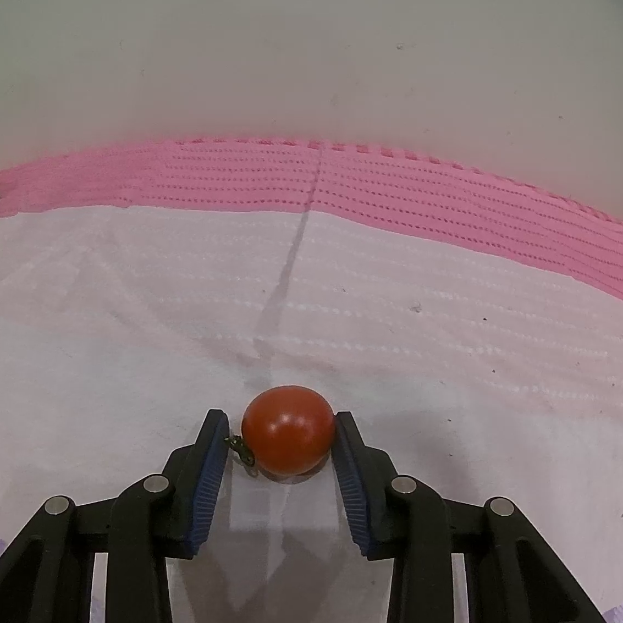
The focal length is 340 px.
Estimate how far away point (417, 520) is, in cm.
6.2
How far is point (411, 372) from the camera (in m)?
0.15
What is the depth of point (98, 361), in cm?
15.2
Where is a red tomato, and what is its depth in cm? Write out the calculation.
Position in the image: (287, 427)
Opposite edges: (251, 450), (330, 406)
Span in the image = √((330 − 251)² + (450 − 406)²) = 90 px
Real span ≈ 2.8 cm
Distance = focal length × real span ÷ span in the image = 340 × 2.8 ÷ 90 = 10.6 cm
